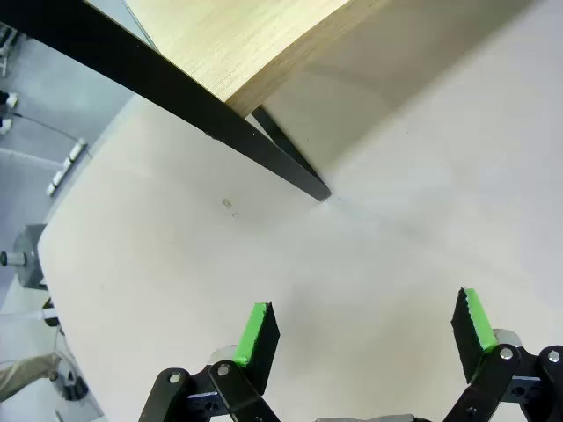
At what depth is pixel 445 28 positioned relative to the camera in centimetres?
21.6

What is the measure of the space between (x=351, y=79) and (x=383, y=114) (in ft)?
0.135

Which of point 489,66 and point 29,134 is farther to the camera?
point 29,134

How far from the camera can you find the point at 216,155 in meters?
0.276

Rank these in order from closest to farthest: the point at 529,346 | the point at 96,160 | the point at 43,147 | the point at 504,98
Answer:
the point at 529,346 < the point at 504,98 < the point at 96,160 < the point at 43,147

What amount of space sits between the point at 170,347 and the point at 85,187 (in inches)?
8.55

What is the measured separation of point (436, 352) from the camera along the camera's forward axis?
0.202 m

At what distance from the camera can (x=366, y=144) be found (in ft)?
0.766

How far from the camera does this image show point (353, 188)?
0.234m

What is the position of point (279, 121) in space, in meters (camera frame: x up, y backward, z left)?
(0.079, -0.259, 0.002)

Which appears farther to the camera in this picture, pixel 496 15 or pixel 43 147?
pixel 43 147

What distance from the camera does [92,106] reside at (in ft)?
3.340

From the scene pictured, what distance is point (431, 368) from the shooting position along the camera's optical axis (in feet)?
0.662

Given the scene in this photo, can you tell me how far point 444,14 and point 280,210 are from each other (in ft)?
0.759

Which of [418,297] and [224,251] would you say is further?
[224,251]

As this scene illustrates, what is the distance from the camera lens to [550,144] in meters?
0.182

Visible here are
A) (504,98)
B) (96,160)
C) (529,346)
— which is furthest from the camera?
(96,160)

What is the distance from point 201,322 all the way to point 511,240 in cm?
26.5

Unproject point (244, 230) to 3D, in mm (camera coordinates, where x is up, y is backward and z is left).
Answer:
(-12, -261, 31)

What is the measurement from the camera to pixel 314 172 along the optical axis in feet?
0.804

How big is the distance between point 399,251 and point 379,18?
0.204 m

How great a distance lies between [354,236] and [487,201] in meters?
0.106

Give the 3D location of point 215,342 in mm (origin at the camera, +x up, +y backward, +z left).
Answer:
(-112, -261, 58)
